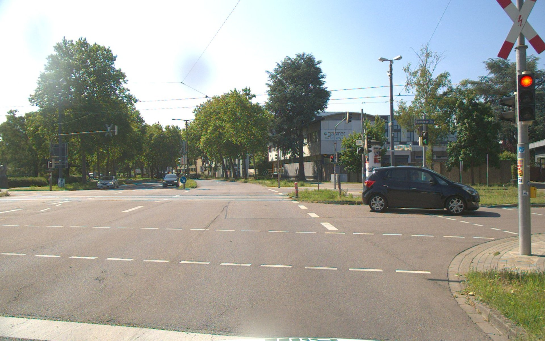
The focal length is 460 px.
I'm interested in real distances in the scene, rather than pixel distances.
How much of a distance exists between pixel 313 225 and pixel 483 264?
5783mm

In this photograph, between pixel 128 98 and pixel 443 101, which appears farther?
pixel 128 98

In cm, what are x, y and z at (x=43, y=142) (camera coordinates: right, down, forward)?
(-3018, -312, 5928)

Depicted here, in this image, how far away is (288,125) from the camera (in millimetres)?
66247

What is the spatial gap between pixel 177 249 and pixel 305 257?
260 centimetres

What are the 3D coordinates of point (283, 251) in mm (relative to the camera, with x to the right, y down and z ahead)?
(124, 1502, 8660)

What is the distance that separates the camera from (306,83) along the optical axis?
217 ft

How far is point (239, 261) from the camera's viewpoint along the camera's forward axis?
7595 millimetres

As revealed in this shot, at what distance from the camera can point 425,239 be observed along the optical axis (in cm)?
1011

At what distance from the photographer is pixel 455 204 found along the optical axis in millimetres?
15541

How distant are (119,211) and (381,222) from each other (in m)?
9.98

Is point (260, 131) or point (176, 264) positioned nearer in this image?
point (176, 264)

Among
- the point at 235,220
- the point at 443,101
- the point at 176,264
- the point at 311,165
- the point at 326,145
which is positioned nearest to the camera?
the point at 176,264

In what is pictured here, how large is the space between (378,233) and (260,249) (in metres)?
3.46

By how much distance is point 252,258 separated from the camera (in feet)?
25.8

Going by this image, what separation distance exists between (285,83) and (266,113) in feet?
25.4

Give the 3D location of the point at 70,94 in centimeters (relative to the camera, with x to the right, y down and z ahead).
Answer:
(-2657, -901, 5896)

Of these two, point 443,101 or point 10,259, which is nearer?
point 10,259

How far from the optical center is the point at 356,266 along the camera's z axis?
731cm

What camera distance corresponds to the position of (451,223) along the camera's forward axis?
513 inches

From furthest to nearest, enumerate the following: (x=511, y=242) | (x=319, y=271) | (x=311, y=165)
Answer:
(x=311, y=165) → (x=511, y=242) → (x=319, y=271)

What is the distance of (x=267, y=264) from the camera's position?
7.49 metres

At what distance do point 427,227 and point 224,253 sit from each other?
625 cm
